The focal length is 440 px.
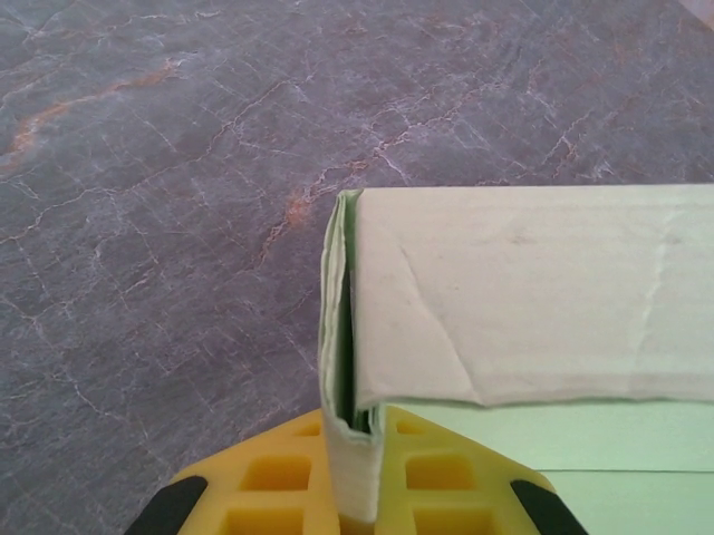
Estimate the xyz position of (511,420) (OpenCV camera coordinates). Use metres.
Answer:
(0.044, 0.042, 0.121)

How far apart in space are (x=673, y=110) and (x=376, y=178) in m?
0.298

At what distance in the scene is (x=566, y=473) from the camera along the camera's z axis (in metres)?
0.135

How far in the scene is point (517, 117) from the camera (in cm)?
28.5

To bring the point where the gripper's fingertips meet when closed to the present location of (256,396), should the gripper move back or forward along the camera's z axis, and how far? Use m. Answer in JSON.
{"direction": "forward", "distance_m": 0.058}

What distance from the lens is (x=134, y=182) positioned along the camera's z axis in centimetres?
18.0

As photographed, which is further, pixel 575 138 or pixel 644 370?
pixel 575 138

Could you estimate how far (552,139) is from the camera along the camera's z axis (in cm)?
28.4

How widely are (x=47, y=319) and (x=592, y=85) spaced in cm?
38.2

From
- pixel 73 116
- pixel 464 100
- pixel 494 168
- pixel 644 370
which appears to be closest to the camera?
pixel 644 370

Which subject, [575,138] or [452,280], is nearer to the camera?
[452,280]

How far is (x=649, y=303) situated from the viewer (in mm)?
65

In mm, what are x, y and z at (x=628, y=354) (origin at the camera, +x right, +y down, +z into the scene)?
(39, 12, 61)

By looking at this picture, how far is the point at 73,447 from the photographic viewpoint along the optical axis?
0.129 meters

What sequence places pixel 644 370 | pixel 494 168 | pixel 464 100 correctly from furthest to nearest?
pixel 464 100, pixel 494 168, pixel 644 370

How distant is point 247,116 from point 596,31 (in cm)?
35.4

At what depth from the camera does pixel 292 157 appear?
0.211m

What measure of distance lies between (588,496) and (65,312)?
178 millimetres

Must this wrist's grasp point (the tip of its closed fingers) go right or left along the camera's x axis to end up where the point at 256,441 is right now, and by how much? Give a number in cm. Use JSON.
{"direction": "left", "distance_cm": 1.7}

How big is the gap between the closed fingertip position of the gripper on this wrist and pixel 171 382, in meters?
0.080

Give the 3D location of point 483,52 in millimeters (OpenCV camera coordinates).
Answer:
(95, -156, 315)

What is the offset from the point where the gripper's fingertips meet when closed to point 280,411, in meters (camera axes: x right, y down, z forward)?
(-0.026, 0.015, 0.057)

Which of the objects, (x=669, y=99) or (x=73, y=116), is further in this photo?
(x=669, y=99)

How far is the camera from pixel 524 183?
25.3 cm

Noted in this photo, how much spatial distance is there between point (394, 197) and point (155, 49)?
206mm

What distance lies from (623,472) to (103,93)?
25.2 centimetres

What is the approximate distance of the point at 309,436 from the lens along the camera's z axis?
7.6cm
